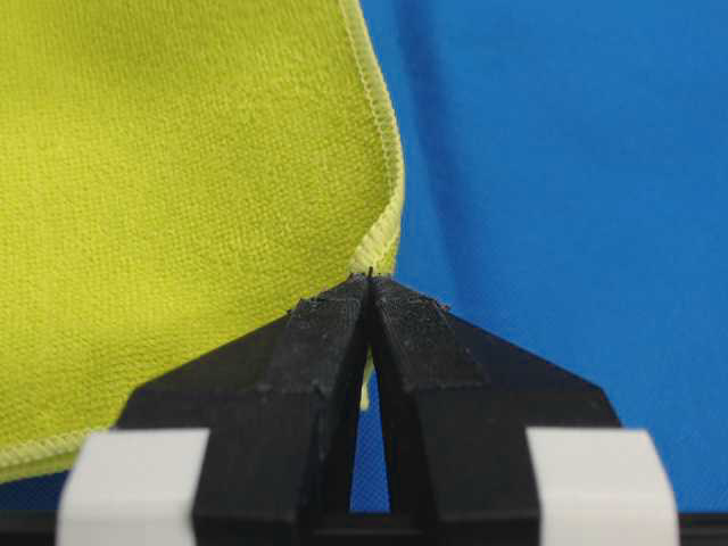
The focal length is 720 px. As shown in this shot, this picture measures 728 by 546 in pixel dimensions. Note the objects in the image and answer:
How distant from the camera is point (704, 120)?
9.19 inches

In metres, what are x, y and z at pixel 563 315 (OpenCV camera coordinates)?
(0.062, 0.014, 0.211)

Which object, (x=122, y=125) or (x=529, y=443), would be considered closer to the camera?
(x=529, y=443)

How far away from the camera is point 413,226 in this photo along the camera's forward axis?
22.0 centimetres

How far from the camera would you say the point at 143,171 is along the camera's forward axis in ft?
0.69

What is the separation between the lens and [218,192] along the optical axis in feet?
0.68

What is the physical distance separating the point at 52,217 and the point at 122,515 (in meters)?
0.16

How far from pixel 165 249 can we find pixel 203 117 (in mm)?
42

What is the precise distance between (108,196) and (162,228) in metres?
0.02

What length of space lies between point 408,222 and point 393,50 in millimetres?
60

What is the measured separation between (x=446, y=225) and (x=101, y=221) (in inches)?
3.98

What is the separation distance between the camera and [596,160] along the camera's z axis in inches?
8.89

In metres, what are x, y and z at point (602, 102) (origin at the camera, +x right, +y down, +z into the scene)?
(0.081, -0.053, 0.233)

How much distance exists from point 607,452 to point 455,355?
0.03 metres

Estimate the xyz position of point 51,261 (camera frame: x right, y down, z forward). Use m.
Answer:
(-0.084, -0.002, 0.202)

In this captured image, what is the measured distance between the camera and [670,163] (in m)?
0.23

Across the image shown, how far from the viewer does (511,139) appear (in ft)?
0.75

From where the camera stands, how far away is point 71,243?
0.20 metres

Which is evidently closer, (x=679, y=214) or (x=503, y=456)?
(x=503, y=456)

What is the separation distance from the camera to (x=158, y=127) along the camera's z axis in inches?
8.45

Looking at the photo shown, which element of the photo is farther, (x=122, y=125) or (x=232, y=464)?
(x=122, y=125)
